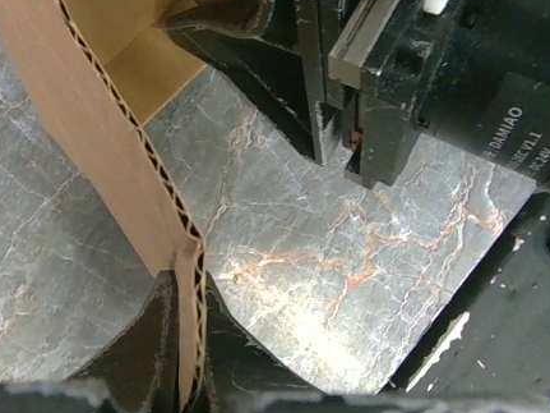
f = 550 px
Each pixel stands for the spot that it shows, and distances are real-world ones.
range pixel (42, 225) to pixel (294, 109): 10.3 cm.
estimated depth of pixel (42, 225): 20.0 cm.
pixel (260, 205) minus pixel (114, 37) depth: 3.3 cm.
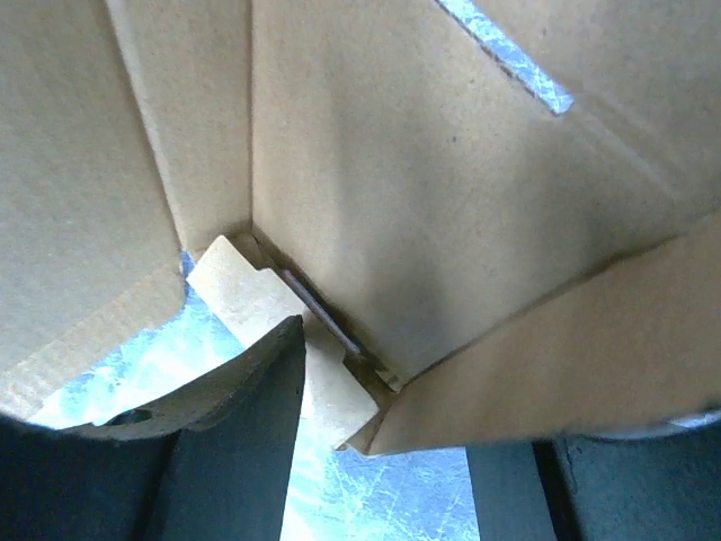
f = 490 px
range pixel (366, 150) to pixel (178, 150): 4.5 cm.
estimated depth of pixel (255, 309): 15.9 cm.
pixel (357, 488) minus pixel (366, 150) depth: 7.1 cm.
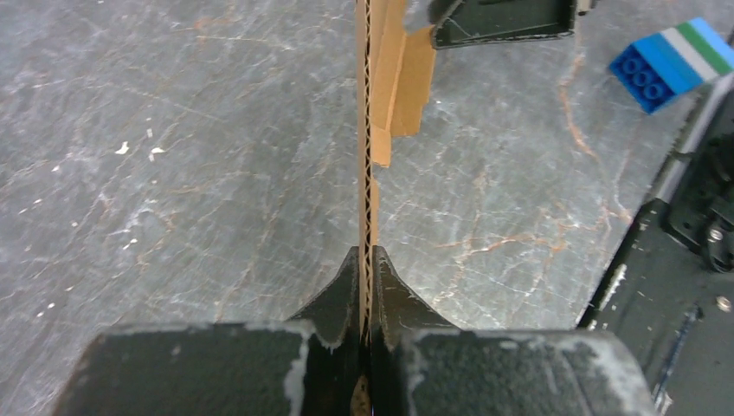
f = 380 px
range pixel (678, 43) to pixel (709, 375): 29.5 cm.
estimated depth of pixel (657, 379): 26.8 cm.
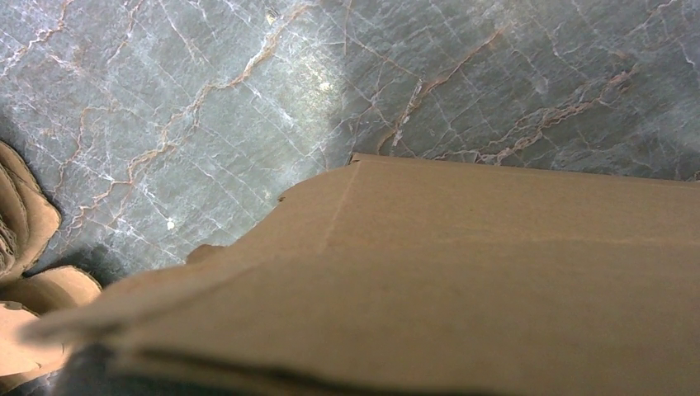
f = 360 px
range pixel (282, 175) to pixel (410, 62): 6.7 cm.
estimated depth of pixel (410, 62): 12.3 cm.
